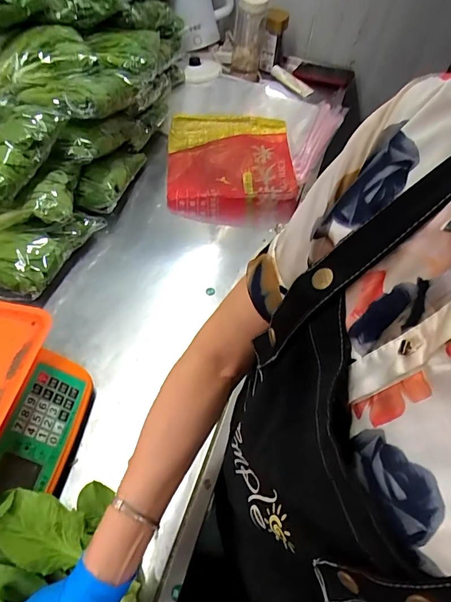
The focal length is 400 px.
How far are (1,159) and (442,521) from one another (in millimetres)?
722

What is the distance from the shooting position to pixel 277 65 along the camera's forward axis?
44.44 inches

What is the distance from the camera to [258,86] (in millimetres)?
1092

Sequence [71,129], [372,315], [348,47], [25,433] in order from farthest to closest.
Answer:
1. [348,47]
2. [71,129]
3. [25,433]
4. [372,315]

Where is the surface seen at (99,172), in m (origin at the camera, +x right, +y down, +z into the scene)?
(-0.252, -0.257, 0.800)

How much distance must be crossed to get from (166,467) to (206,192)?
0.614 metres

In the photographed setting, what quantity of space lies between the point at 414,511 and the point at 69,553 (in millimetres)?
378

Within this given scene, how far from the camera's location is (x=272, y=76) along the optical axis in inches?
44.82

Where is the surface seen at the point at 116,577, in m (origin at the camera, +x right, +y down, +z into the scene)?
(-0.094, 0.239, 0.346)

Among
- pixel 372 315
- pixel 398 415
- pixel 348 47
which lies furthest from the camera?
pixel 348 47

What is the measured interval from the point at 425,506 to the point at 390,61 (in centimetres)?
125.9

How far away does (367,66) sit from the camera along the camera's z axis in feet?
3.750

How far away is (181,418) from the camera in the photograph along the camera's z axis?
1.283 ft

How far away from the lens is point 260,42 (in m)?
1.072

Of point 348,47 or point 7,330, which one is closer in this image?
point 7,330

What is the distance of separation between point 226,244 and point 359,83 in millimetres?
717

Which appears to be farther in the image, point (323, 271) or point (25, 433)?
point (25, 433)

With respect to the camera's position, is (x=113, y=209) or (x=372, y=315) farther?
(x=113, y=209)

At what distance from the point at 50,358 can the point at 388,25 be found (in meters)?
1.189

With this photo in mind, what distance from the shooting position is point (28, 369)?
0.492 m

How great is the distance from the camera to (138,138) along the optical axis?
0.905 meters

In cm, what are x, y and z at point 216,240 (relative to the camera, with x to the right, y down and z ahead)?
(-1.8, -12.8, 84.0)

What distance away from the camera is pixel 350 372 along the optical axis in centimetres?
25.8
